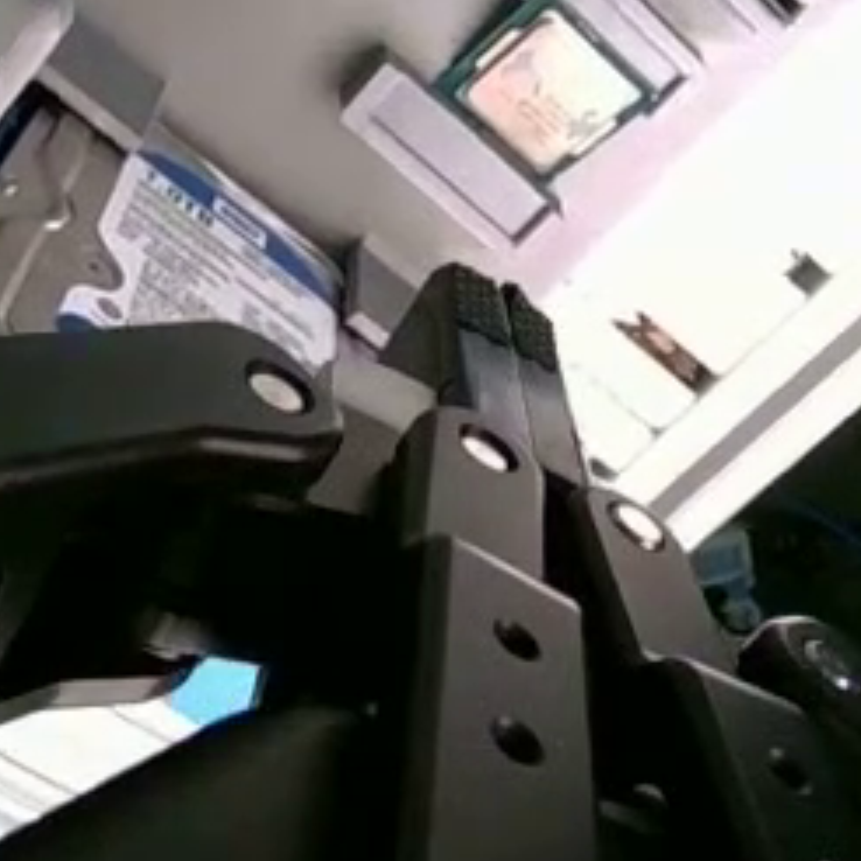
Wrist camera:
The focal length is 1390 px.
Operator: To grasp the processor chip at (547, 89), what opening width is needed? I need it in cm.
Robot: 3.5 cm
